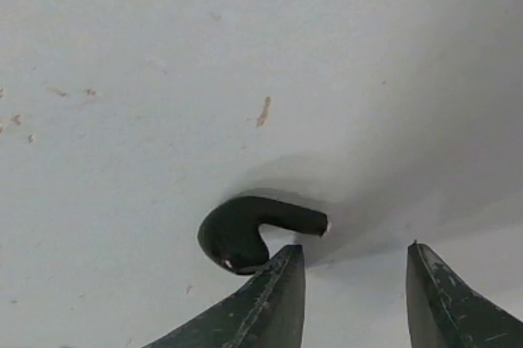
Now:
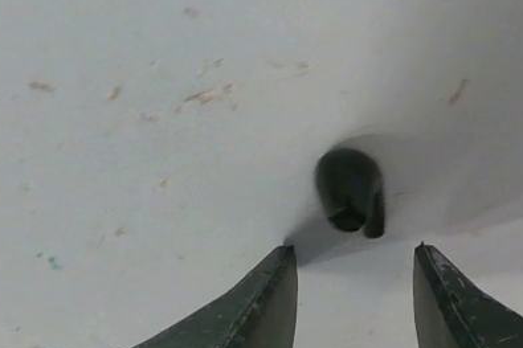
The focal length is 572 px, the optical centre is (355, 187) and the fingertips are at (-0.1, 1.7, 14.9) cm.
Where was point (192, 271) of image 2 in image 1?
[31, 316]
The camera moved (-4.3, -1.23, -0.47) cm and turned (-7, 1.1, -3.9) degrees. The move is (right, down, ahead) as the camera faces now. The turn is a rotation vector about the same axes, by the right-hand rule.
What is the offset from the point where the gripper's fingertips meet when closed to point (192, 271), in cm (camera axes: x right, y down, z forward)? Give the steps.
In image 1: (31, 316)
Lens distortion: small
Corrected for the turn = (31, 316) rotated by (7, -1.1, 3.9) degrees = (17, 223)
Parallax in x = 17 - 192 = -175 px
Pixels from centre = 17 - 355 = -338 px
Depth = (focal length * move right - pixels from centre * move ahead) / parallax = (572 * (-4.3) - (-338) * (-0.47)) / (-175) = (-2459.6 - 158.86) / (-175) = -2618.46 / (-175) = 15.0 cm
Right of the camera = (x - centre x) * depth / focal length = (192 - 355) * 15.0 / 572 = -4.3 cm
Down from the camera = (y - centre y) * depth / focal length = (271 - 187) * 15.0 / 572 = 2.2 cm
From the fingertips = (right, down, depth) - fingertips = (-4.3, 2.2, 15.0) - (-0.1, 1.7, 14.9) = (-4.2, 0.5, 0.1) cm
Between the fingers? maybe
